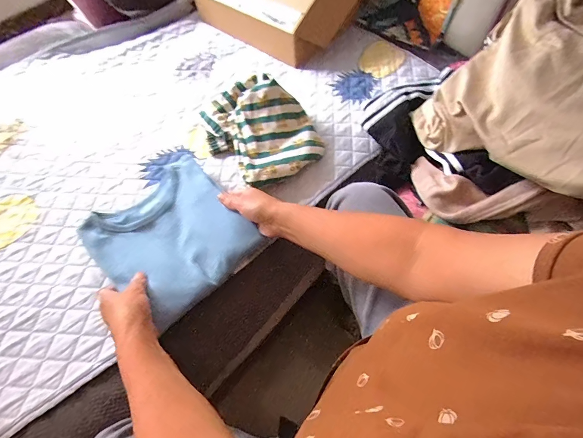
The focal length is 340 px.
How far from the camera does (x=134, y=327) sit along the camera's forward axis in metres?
0.411

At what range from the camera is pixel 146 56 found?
0.868 meters

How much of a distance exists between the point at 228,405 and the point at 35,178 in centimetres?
57.4

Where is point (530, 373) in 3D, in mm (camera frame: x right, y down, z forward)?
(143, 92, 201)

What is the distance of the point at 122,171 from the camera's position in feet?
2.216

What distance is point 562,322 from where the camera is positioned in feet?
0.668

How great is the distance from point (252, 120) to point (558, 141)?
0.497 m

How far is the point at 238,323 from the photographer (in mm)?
582

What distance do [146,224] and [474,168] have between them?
58.0 centimetres

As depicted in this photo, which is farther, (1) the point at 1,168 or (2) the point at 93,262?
(1) the point at 1,168

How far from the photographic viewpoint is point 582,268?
0.218m

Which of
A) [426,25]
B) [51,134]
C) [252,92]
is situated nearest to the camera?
[252,92]

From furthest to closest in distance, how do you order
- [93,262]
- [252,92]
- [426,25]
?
1. [426,25]
2. [252,92]
3. [93,262]

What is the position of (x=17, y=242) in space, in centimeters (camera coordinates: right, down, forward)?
(-48.8, 4.2, 59.7)

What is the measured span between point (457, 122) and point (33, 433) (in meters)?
0.783

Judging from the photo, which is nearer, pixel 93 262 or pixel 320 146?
pixel 93 262

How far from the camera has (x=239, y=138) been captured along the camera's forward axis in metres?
0.641

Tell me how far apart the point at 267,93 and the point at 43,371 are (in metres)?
0.576

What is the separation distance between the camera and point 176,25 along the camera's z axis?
910 mm

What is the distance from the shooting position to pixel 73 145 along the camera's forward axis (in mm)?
712

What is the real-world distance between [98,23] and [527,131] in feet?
3.435

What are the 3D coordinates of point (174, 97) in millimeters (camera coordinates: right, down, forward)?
(-272, -283, 782)
